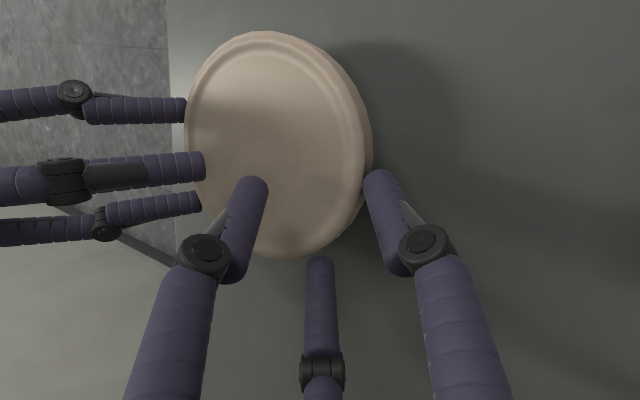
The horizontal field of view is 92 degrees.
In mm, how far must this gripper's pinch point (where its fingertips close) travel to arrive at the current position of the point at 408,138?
66

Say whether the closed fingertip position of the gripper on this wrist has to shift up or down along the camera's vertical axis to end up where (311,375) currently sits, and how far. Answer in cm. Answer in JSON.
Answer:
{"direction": "down", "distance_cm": 5.0}

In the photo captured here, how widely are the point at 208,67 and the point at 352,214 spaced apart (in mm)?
101

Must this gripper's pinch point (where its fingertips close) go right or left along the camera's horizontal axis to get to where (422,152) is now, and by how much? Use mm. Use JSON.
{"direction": "right", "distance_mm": 51}

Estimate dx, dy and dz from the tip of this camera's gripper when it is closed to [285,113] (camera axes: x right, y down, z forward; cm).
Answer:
(-1.4, -5.2, 1.0)

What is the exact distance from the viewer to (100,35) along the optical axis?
178.5 cm

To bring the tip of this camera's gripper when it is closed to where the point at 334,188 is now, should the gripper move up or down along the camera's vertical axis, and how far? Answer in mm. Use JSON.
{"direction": "up", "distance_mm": 18}

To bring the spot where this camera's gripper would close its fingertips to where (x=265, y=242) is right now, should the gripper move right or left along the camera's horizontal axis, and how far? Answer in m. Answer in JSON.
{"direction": "left", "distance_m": 0.027}

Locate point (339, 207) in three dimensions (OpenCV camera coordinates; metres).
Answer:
(0.009, 0.003, 0.137)

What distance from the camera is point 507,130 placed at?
0.13 metres

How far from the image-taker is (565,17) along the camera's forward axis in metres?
0.12

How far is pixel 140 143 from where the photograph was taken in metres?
1.83

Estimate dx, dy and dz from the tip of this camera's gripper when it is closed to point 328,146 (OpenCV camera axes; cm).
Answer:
(0.5, -3.6, 0.3)

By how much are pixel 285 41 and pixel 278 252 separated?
0.10 metres

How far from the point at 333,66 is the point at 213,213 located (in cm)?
10.4

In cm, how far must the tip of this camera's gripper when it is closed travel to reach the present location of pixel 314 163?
3.0

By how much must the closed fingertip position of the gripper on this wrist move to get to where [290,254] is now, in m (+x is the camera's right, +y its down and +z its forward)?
(-0.014, 0.014, 0.026)

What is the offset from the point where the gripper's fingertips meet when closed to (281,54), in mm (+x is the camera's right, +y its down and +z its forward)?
(-15, -75, 4)

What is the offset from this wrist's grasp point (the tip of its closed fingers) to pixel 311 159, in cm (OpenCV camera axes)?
(-0.3, -3.1, 0.9)

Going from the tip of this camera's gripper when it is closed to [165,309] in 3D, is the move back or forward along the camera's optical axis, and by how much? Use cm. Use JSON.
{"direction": "back", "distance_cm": 6.0}
